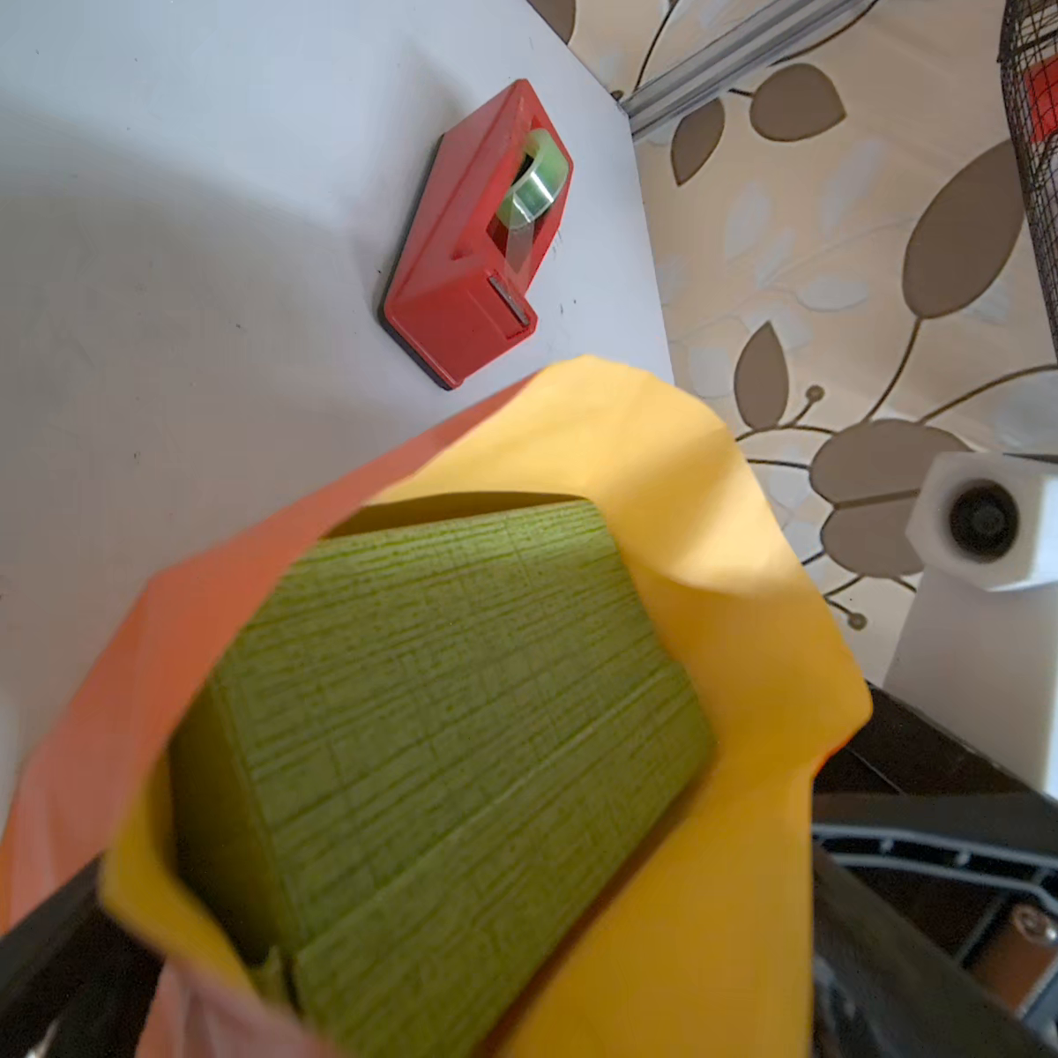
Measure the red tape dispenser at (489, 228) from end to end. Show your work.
True size ≈ 16.0 cm
Edges: (435, 380), (537, 98)
Size in the image = √((537 − 435)² + (380 − 98)²) = 300 px
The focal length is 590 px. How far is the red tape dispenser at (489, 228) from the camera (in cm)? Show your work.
Depth = focal length × true size / size in the image = 590 × 16.0 / 300 = 31.5 cm
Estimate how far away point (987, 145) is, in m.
0.54
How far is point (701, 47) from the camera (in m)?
0.64
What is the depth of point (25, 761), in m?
0.17
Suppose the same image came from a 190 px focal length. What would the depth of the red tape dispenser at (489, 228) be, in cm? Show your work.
Depth = focal length × true size / size in the image = 190 × 16.0 / 300 = 10.1 cm
